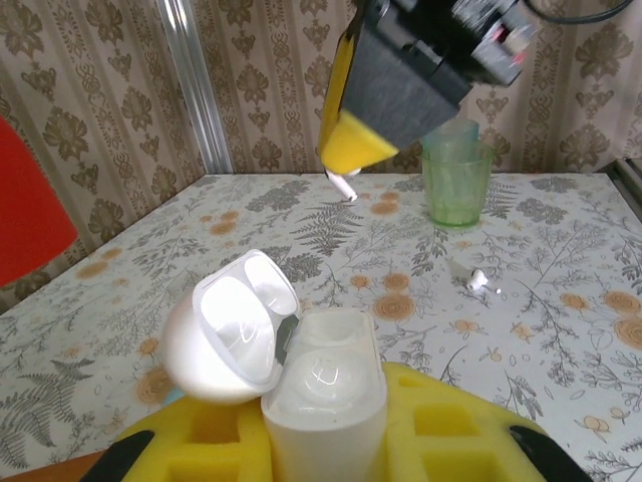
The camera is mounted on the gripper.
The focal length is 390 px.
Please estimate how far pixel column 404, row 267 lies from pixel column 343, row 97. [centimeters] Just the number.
28.8

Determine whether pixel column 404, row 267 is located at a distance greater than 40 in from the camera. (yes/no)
no

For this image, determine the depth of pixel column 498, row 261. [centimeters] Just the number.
42.0

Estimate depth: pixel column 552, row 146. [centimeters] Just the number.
62.4

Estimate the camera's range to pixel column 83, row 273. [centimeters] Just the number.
51.7

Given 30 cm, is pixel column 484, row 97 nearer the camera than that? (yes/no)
no

